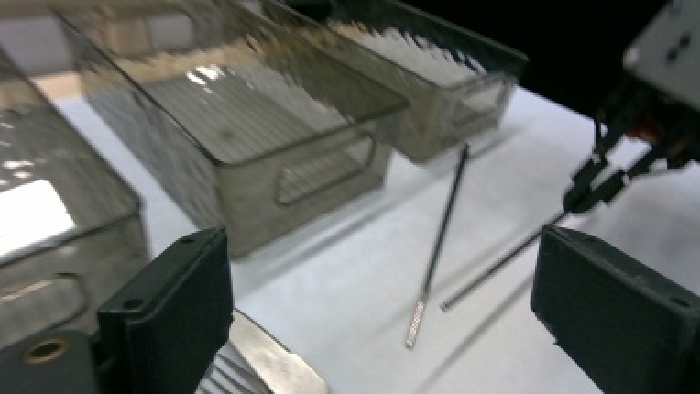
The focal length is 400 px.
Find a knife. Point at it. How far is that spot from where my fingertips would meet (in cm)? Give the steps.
Where the fingertips would meet: pixel (385, 246), depth ≈ 11.4 cm
Knife: pixel (294, 380), depth ≈ 19.2 cm
Forward = object depth - fingertip depth = 19.2 - 11.4 = 7.8 cm
Right of the fingertips ≈ -3.8 cm
Down from the fingertips ≈ 7.0 cm
Total distance = √(forward² + right² + down²) = √(7.8² + (-3.8)² + 7.0²) = 11.1 cm
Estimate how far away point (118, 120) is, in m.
0.306
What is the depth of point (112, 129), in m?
0.331
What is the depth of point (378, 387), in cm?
20.8
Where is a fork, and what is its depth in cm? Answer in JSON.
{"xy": [233, 389], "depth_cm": 19.4}
